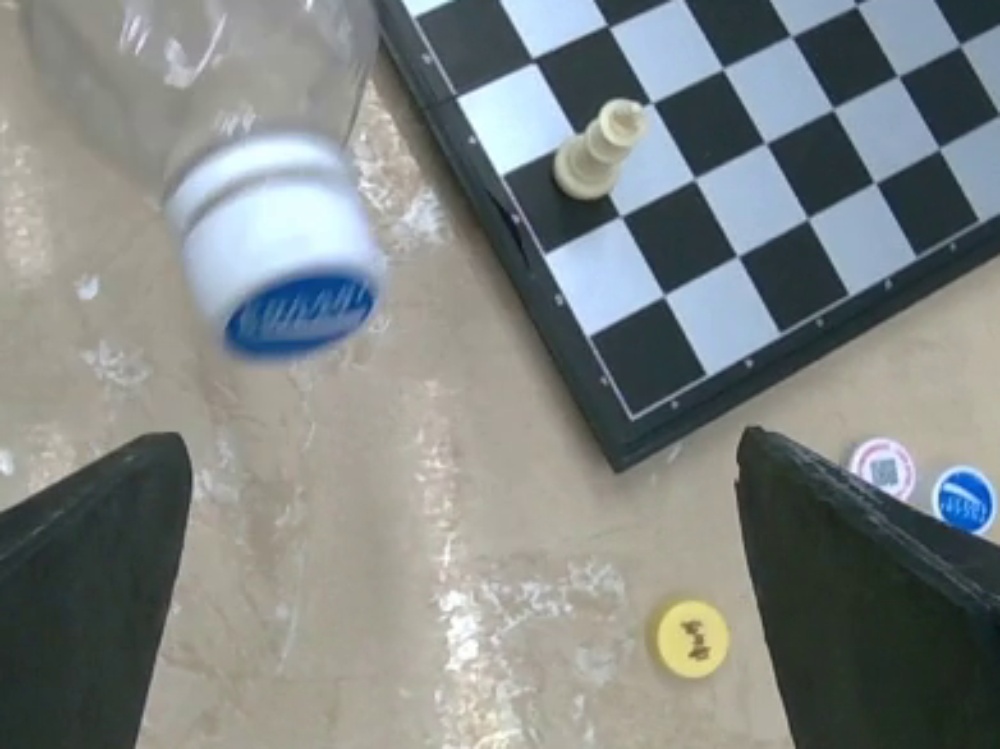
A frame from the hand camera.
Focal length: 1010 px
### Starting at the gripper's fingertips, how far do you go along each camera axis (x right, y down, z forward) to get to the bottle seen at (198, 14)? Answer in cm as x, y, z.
(-4.1, -6.8, 0.7)

